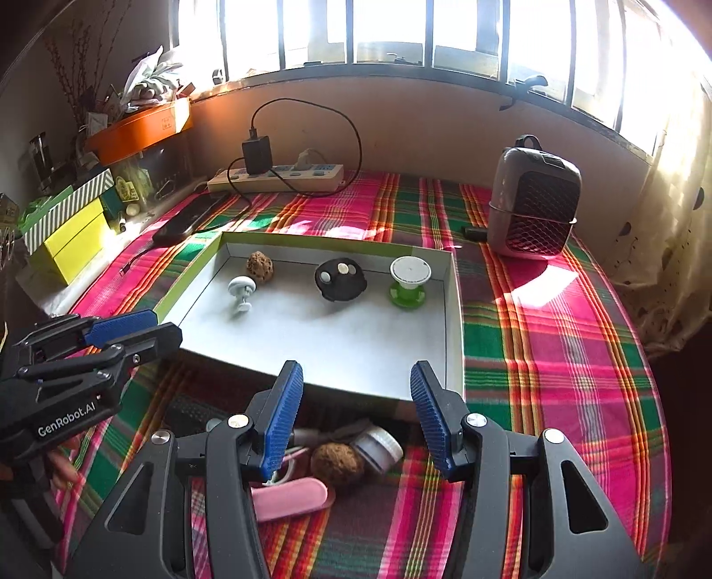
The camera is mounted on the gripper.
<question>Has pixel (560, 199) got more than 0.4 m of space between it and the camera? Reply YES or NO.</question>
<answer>NO.</answer>
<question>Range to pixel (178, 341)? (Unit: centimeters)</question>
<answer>14.2 cm from the camera.</answer>
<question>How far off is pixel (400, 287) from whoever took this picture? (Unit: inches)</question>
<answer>Maybe 9.3 in.</answer>
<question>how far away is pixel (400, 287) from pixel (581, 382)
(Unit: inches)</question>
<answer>It's about 7.6 in.</answer>
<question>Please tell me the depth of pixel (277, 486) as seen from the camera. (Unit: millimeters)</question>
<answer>119 mm or so.</answer>
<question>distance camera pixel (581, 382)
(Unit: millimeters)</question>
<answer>Somewhere near 171 mm.</answer>
